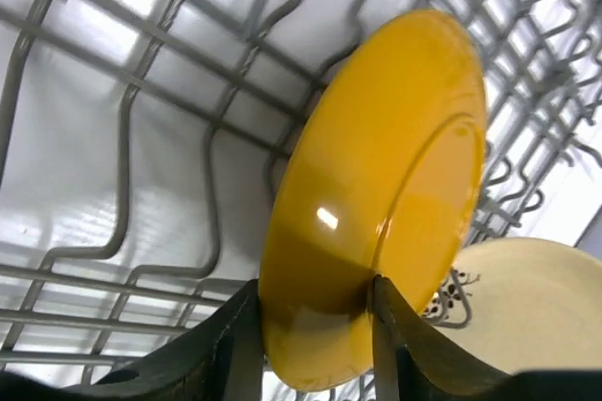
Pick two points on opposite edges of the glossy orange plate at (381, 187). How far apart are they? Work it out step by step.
Actual size ≈ 13.3 cm
Opposite edges: (296, 387), (453, 20)
Size in pixels = √((453 - 296)² + (387 - 20)²) = 399 px
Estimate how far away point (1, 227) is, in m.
0.142
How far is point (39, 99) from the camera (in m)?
0.132
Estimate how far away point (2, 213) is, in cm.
14.0
